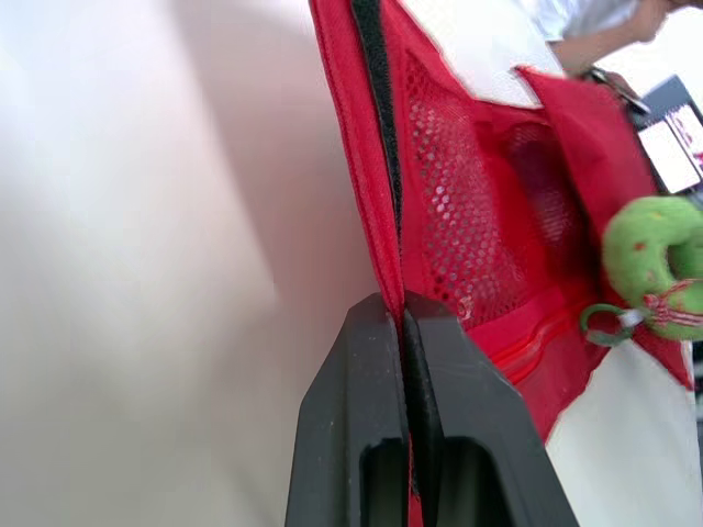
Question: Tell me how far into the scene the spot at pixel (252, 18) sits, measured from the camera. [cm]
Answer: 15.4 cm

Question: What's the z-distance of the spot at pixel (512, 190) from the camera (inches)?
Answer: 7.9 in

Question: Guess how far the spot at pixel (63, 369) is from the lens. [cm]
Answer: 7.3 cm

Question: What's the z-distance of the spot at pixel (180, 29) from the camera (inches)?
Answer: 5.0 in

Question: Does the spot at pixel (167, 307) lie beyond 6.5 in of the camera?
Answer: no

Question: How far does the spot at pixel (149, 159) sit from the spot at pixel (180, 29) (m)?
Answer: 0.052 m

